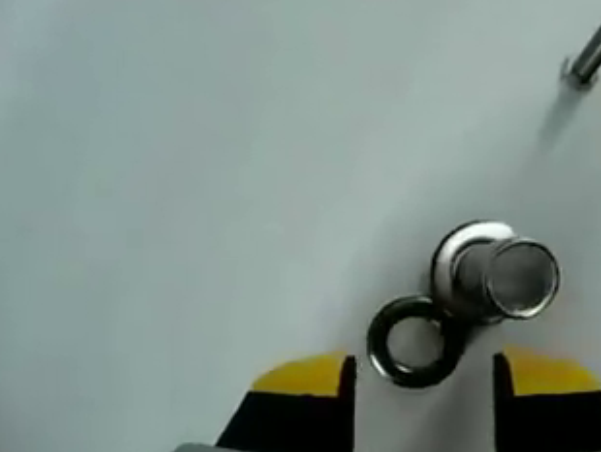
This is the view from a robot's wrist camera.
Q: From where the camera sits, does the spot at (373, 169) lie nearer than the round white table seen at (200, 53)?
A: Yes
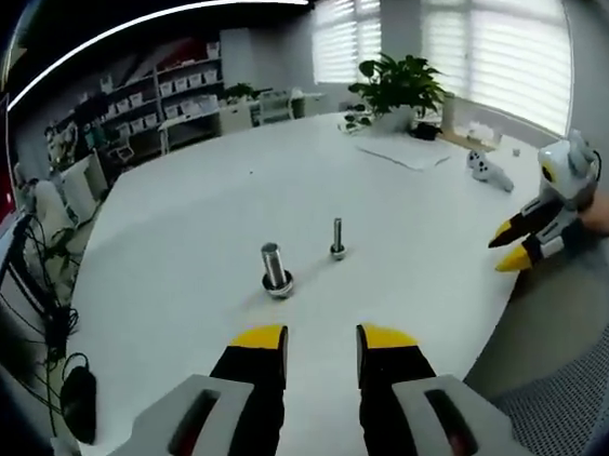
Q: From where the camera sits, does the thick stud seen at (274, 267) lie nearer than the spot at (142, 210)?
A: Yes
